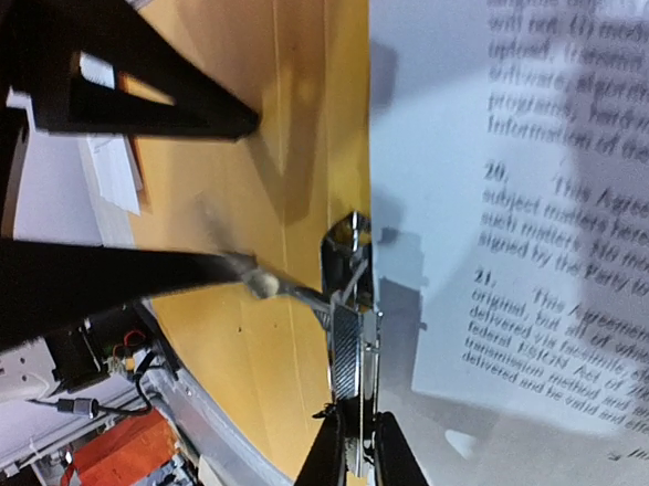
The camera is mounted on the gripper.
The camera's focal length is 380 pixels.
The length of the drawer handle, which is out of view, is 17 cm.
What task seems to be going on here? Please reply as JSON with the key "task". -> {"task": "handling a shiny metal object beside a document"}
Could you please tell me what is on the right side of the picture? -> A sheet of printed paper
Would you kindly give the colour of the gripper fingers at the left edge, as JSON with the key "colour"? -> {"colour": "black"}
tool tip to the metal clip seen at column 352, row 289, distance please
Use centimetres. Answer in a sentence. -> The metal clip seen at column 352, row 289 is located 4.0cm from the end effector's fingertips.
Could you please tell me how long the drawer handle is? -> The drawer handle is 17 cm long.
